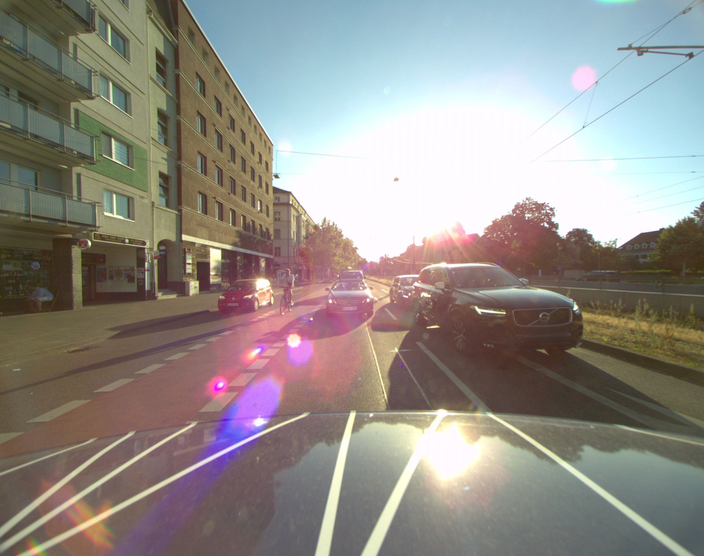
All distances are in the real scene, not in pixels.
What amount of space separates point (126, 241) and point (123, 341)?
909cm

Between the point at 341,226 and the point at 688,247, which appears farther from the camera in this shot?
the point at 341,226

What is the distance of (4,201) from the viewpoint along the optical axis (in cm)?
869

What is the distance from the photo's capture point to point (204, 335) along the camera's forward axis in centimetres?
804

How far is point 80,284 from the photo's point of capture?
466 inches

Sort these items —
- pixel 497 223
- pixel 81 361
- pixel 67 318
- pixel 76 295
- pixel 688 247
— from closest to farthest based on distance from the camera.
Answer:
pixel 81 361, pixel 67 318, pixel 76 295, pixel 688 247, pixel 497 223

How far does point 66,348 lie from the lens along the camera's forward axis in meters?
6.44

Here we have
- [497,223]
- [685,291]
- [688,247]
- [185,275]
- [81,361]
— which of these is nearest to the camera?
[81,361]

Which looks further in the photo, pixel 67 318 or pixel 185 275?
pixel 185 275

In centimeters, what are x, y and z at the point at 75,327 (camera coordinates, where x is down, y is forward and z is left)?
(162, 870, 903)

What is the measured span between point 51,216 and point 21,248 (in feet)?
13.2

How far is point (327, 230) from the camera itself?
49828 mm

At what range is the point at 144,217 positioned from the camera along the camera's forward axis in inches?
598

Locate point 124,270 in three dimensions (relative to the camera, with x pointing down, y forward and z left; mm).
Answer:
(-453, 15551, 13240)

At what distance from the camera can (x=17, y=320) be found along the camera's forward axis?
31.8 feet

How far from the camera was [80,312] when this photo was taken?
1164 cm

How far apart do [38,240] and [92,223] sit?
2.46 meters

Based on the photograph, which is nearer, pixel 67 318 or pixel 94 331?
pixel 94 331

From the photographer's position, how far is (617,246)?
7608 cm

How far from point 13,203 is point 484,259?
3004 inches

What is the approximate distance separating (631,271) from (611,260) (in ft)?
53.3

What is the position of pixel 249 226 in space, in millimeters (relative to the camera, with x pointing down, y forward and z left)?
(-5789, 30087, 11611)

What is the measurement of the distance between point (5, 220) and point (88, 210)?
8.53ft
